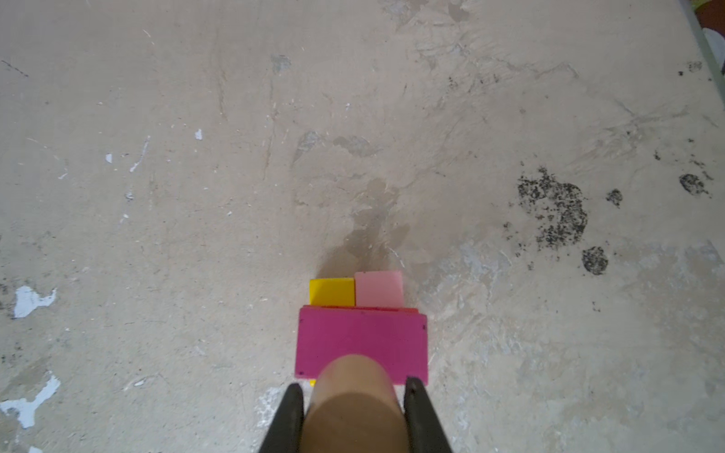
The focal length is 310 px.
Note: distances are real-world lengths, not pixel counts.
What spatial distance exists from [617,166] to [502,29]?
0.14m

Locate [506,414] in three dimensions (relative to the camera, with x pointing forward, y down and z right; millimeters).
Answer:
(208, 116, 93)

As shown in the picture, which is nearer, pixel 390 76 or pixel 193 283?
pixel 193 283

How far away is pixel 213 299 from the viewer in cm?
21.4

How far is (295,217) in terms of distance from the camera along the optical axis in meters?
0.23

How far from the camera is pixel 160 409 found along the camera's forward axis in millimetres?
199

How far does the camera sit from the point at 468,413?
0.21m

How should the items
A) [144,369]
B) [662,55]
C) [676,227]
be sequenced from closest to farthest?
[144,369] → [676,227] → [662,55]

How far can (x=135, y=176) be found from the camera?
8.98 inches

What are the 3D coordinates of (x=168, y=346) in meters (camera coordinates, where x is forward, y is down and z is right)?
(0.206, 0.078, -0.135)

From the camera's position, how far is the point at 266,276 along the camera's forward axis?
21.8cm

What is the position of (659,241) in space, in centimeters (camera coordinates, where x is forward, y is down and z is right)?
(23.5, 1.0, 21.3)

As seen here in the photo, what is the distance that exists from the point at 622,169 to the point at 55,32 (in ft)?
1.56

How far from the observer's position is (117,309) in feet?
0.69

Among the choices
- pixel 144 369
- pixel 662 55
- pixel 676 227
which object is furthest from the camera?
pixel 662 55

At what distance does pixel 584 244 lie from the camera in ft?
0.76

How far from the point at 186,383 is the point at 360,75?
0.25m

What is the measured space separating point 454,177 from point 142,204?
0.777 feet

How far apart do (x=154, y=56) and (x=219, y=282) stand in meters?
0.19

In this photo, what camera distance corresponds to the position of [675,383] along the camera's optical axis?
0.710ft

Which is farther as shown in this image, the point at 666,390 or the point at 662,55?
the point at 662,55

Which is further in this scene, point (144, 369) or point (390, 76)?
point (390, 76)

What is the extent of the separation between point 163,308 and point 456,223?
21.8cm
